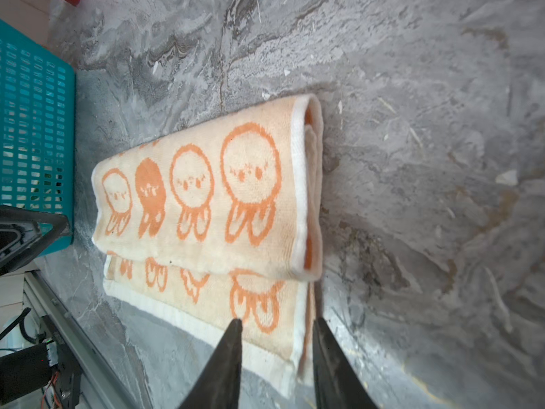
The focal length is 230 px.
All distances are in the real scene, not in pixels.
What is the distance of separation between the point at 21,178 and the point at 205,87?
32.0 cm

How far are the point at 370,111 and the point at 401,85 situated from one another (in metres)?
0.017

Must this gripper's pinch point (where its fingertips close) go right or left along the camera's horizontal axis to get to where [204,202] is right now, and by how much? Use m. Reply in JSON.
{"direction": "left", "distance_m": 0.047}

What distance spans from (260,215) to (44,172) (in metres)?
0.393

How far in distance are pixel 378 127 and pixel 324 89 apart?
0.038 metres

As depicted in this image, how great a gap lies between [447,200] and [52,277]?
60.9cm

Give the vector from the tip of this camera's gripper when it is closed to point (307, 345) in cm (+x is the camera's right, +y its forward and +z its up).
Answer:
(1.9, 3.3, -2.5)

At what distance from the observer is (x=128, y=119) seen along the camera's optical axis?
0.270 m

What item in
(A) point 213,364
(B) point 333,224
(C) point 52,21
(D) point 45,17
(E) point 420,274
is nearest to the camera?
(A) point 213,364

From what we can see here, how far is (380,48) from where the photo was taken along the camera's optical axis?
11.2 centimetres

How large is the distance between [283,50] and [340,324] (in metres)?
0.158

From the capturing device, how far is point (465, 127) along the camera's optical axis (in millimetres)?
93

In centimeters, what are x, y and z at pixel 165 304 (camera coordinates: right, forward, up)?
(-9.4, 20.3, -8.2)

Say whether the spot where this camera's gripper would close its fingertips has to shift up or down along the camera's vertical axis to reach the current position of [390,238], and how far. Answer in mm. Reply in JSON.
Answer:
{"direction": "up", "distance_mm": 34}

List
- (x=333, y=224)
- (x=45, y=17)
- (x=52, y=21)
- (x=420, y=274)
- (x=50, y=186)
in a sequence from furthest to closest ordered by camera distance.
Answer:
(x=45, y=17), (x=52, y=21), (x=50, y=186), (x=333, y=224), (x=420, y=274)

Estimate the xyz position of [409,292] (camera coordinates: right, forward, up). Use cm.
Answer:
(6.3, 10.4, -3.8)

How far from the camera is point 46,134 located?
34.3 centimetres

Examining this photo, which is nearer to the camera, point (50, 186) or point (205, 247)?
point (205, 247)

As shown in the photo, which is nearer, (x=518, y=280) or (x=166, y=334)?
(x=518, y=280)

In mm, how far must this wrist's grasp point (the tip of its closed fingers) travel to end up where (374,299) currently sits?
53

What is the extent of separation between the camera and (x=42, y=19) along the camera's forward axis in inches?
20.94

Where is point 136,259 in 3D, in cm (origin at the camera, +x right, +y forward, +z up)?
(-12.5, 21.5, -4.7)

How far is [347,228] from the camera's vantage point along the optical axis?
121mm

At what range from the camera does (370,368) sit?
0.114m

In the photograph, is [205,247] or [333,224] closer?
[333,224]

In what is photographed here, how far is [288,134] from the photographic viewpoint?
0.368 feet

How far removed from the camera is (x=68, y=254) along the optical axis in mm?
385
